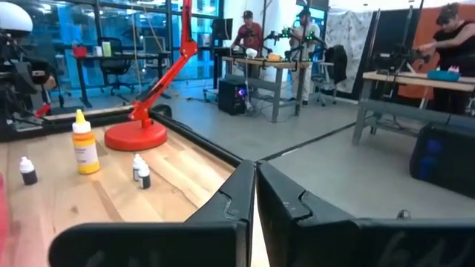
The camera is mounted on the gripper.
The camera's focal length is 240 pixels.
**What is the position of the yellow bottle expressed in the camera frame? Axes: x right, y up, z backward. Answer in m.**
[-0.274, -0.001, -0.429]

